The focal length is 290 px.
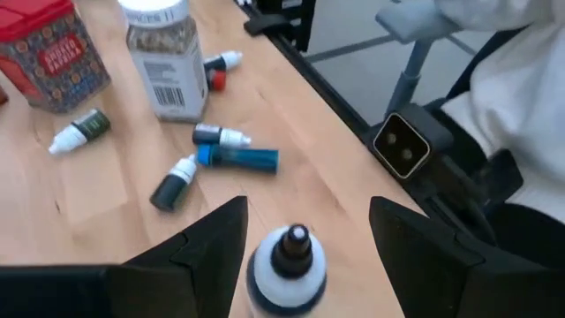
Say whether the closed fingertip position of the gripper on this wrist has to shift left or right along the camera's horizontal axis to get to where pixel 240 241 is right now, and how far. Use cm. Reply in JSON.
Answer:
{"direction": "left", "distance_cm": 2.5}

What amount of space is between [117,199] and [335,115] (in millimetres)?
206

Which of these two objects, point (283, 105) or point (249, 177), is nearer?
point (249, 177)

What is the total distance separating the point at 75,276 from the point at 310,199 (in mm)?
200

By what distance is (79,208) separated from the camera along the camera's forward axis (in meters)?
0.210

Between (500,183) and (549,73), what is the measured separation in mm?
176

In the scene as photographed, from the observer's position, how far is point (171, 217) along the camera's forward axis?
0.691 ft

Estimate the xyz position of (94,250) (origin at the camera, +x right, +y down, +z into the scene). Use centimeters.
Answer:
(-12.9, 6.1, 19.3)

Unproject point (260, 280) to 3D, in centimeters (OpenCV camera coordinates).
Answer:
(-0.9, 4.6, 11.0)

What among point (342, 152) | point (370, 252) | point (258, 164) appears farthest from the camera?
point (342, 152)

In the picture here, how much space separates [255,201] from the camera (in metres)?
0.224

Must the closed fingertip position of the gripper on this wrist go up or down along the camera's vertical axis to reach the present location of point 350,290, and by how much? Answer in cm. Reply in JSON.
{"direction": "down", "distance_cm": 6.7}

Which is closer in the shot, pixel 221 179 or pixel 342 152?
pixel 221 179

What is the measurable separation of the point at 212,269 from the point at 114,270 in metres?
0.035

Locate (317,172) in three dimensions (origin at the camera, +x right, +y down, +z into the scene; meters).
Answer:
(0.028, 0.010, 0.245)

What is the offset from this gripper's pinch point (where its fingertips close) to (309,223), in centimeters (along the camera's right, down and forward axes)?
(0.9, 2.8, 10.7)

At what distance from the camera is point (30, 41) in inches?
8.36

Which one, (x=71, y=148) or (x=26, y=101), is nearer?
(x=71, y=148)

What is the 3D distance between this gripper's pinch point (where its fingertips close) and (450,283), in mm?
54

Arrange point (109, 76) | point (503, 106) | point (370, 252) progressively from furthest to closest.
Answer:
1. point (503, 106)
2. point (109, 76)
3. point (370, 252)

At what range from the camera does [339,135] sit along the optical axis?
0.272 m

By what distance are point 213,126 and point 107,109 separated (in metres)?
0.111

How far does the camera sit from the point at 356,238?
0.212 m

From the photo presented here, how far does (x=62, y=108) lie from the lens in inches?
9.97

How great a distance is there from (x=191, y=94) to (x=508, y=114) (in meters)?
0.495

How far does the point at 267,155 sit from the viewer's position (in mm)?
232

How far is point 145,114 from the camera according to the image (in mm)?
269
